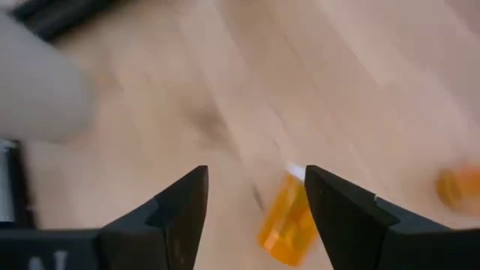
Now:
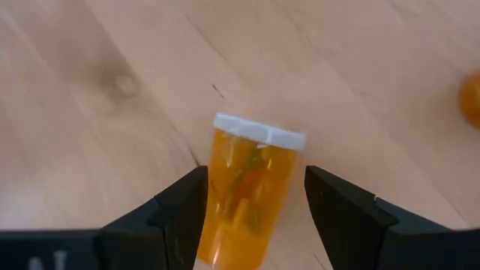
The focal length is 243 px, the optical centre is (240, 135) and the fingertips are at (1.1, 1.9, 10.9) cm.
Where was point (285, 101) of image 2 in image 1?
[320, 161]
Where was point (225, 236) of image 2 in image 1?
[277, 244]
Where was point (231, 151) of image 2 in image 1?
[295, 191]
